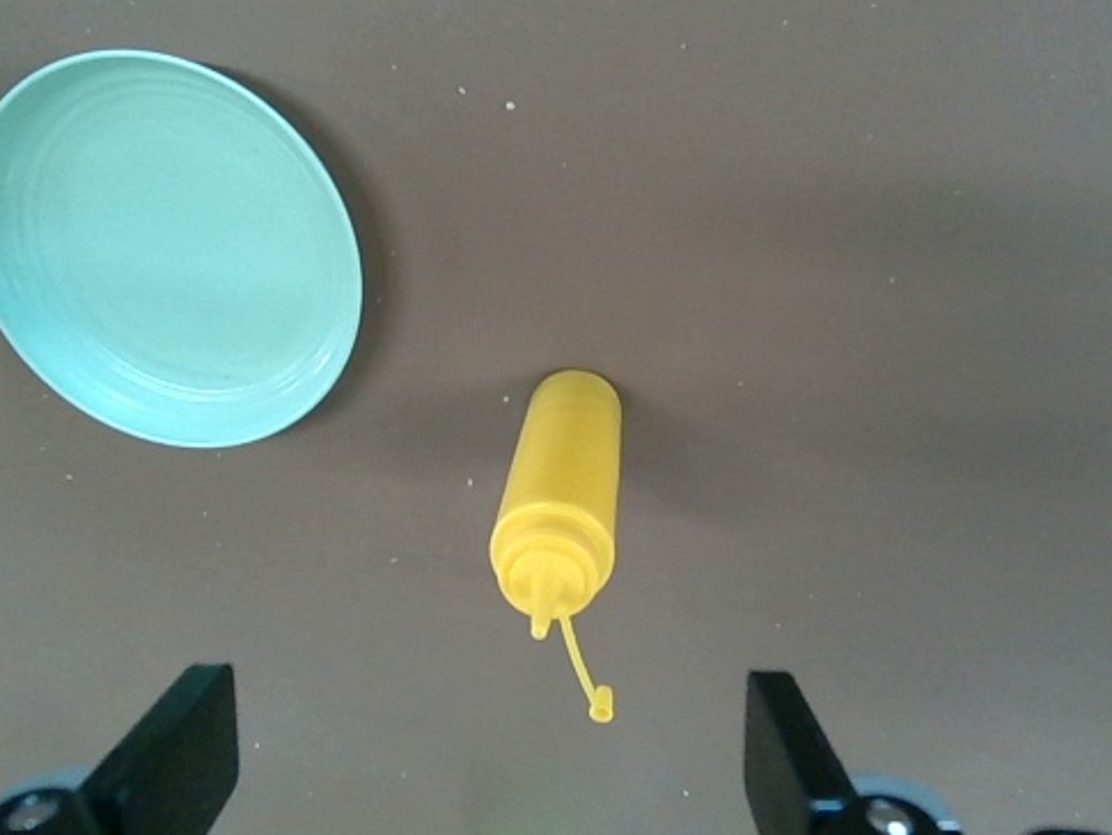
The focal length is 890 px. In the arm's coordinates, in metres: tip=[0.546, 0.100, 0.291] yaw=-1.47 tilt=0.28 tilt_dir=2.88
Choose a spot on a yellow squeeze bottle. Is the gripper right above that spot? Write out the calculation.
Yellow squeeze bottle: pixel (560, 501)
Spot straight below the gripper: (590, 268)
Gap right in the picture ≈ -0.004 m
Gap up in the picture ≈ -0.056 m
Picture right, in the arm's axes = (cos(yaw), sin(yaw)) = (cos(-1.47), sin(-1.47)) = (0.101, -0.995)
Picture up, in the arm's axes = (-sin(yaw), cos(yaw)) = (0.995, 0.101)
Move = gap right × picture right + gap up × picture up = -0.004 × (0.101, -0.995) + (-0.056) × (0.995, 0.101) = (-0.056, -0.002) m
Target = tip + move = (0.546, 0.100) + (-0.056, -0.002) = (0.490, 0.098) m
Distance to move = √((-0.056)² + (-0.002)²) = 0.056 m
Lined up (within 0.02 m)? 0.056 ≥ 0.02, so no
